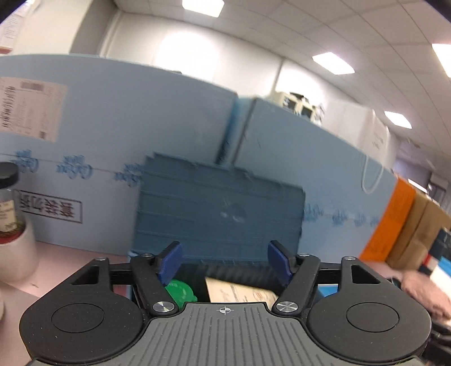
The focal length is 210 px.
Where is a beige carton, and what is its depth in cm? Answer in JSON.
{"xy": [240, 293], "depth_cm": 22.0}
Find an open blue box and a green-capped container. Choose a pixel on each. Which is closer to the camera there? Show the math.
Open blue box: pixel (217, 213), depth ≈ 21.9 cm
Green-capped container: pixel (180, 291), depth ≈ 17.7 cm
Depths: 17.7 < 21.9
Closer to the camera: green-capped container
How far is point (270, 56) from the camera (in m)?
3.383
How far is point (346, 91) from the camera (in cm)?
376.0
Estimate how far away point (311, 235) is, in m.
0.364
